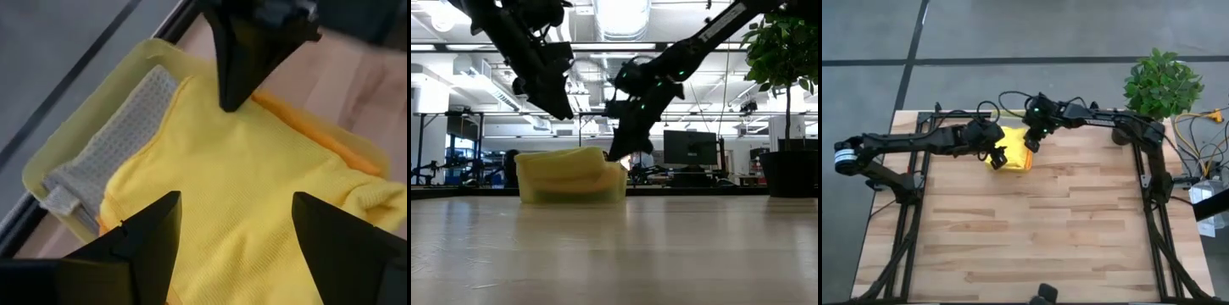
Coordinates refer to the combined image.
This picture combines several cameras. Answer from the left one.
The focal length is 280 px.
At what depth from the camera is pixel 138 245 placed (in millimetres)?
64

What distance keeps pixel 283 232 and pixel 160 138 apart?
0.127 metres

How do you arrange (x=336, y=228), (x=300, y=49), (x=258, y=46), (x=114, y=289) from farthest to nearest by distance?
1. (x=300, y=49)
2. (x=258, y=46)
3. (x=336, y=228)
4. (x=114, y=289)

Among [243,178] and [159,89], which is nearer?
[243,178]

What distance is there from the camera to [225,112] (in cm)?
22.7

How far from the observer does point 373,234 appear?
0.067 m

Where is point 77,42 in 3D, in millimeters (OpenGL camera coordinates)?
(-797, 695, -1758)

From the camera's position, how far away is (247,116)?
0.726ft

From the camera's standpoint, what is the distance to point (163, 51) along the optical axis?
28.9cm

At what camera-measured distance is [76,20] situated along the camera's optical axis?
1847 millimetres

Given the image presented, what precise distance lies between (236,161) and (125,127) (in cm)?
12.6

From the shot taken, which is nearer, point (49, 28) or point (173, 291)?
point (173, 291)

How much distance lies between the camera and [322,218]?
0.080 m

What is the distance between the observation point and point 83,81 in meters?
1.604

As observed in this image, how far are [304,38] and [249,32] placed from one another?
3.4 centimetres

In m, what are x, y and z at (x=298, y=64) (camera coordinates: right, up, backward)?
(0.110, 0.103, -0.315)

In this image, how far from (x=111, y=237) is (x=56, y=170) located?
0.221 meters
